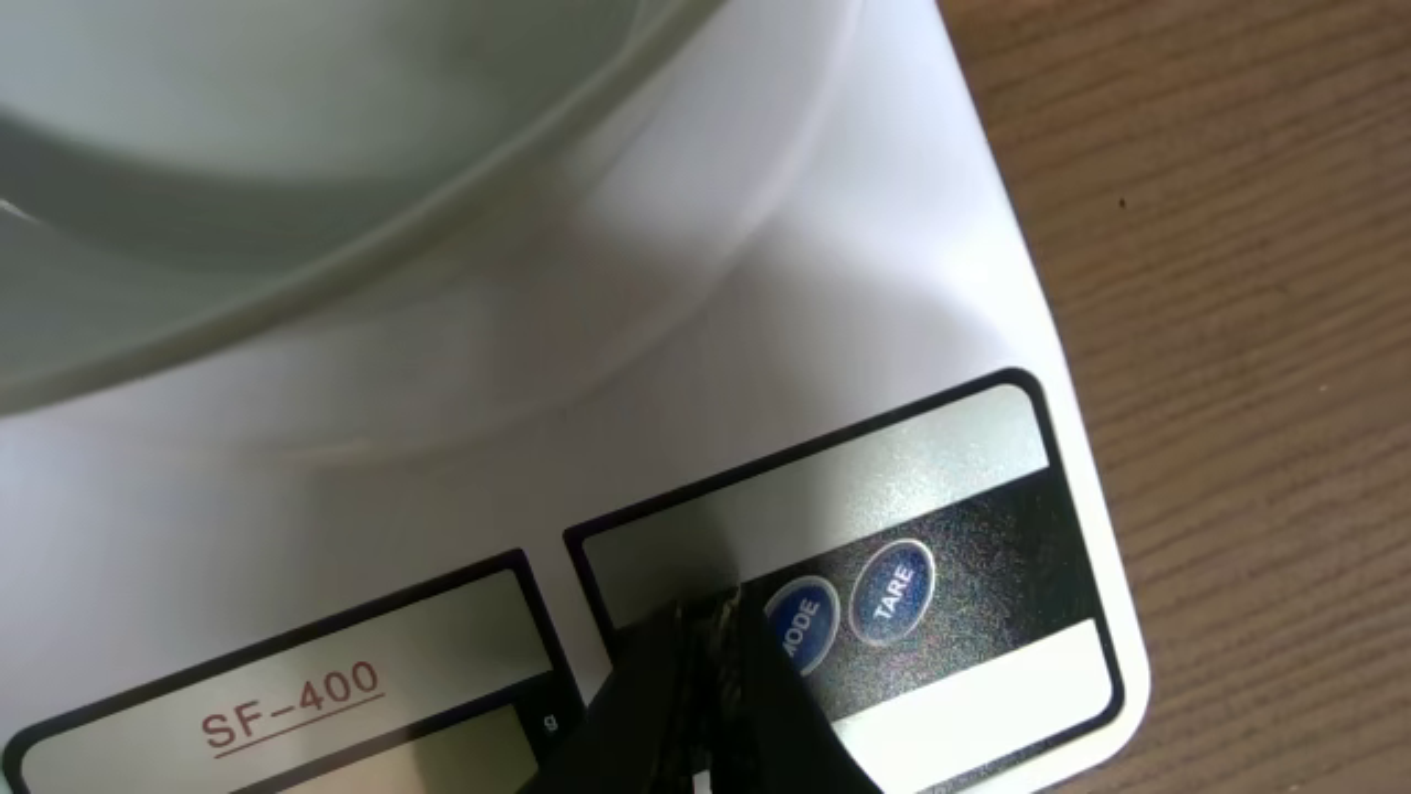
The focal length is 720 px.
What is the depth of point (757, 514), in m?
0.096
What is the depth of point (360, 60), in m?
0.100
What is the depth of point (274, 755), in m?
0.091
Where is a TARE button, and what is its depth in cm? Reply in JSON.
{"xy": [894, 587], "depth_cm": 9.9}
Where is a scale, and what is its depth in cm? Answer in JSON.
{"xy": [345, 541], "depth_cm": 9.0}
